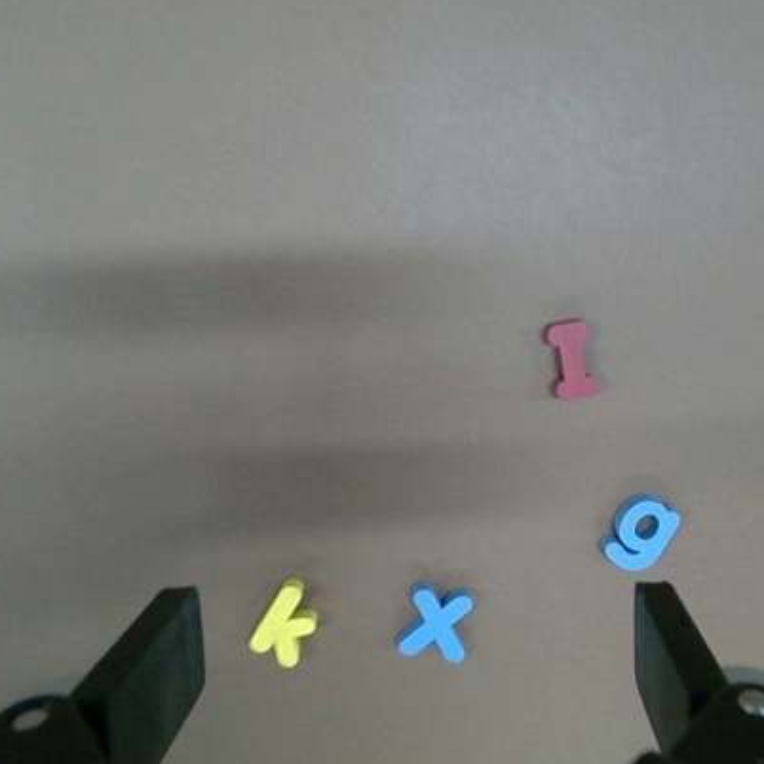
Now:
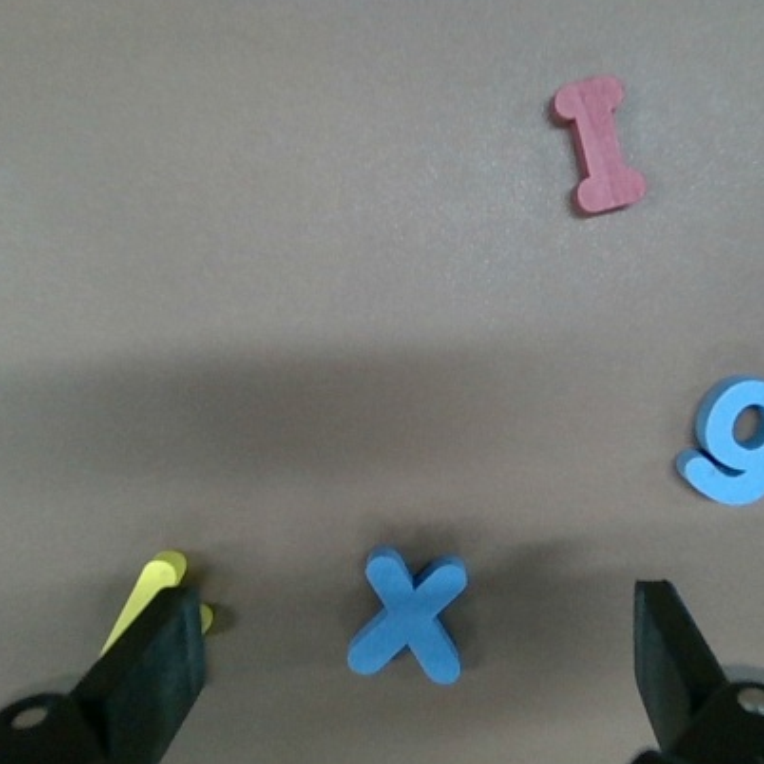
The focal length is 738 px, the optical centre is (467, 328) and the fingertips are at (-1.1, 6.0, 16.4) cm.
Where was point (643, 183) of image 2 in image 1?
[597, 385]
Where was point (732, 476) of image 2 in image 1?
[632, 554]
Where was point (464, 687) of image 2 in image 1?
[466, 664]
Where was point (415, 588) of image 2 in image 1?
[441, 608]
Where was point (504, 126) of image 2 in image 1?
[513, 343]
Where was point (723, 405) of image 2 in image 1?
[631, 513]
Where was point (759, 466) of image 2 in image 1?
[648, 550]
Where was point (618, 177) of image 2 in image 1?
[582, 381]
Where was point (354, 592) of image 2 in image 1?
[405, 608]
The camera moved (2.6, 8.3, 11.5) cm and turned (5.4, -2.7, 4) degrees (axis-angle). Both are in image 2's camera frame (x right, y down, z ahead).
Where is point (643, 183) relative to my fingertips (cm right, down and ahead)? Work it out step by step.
Match in image 1: (597, 385)
Lens distortion: small
Corrected for the turn = (597, 385) rotated by (-5.4, 2.7, -4) degrees = (641, 446)
Disparity in y = 446 − 183 = 263 px
Pixels from centre = 446 − 328 = 118 px
Depth = (focal length × move down − pixels from centre × move ahead) / disparity = (738 × 8.3 − 118 × 11.5) / 263 = (6125.4 − 1357) / 263 = 4768.4 / 263 = 18.1 cm
Right of the camera = (x − centre x) × depth / focal length = (643 − 467) × 18.1 / 738 = 4.3 cm
Down from the camera = (y − centre y) × depth / focal length = (183 − 328) × 18.1 / 738 = -3.6 cm
From the fingertips = (right, down, depth) − fingertips = (4.3, -3.6, 18.1) − (-1.1, 6.0, 16.4) = (5.4, -9.6, 1.7) cm
Between the fingers? no
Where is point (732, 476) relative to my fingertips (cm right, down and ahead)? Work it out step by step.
Match in image 1: (632, 554)
Lens distortion: small
Corrected for the turn = (632, 554) rotated by (-5.4, 2.7, -4) degrees = (694, 622)
Disparity in y = 622 − 476 = 146 px
Pixels from centre = 622 − 328 = 294 px
Depth = (focal length × move down − pixels from centre × move ahead) / disparity = (738 × 8.3 − 294 × 11.5) / 146 = (6125.4 − 3381) / 146 = 2744.4 / 146 = 18.8 cm
Right of the camera = (x − centre x) × depth / focal length = (732 − 467) × 18.8 / 738 = 6.8 cm
Down from the camera = (y − centre y) × depth / focal length = (476 − 328) × 18.8 / 738 = 3.8 cm
From the fingertips = (right, down, depth) − fingertips = (6.8, 3.8, 18.8) − (-1.1, 6.0, 16.4) = (7.9, -2.2, 2.4) cm
Between the fingers? no
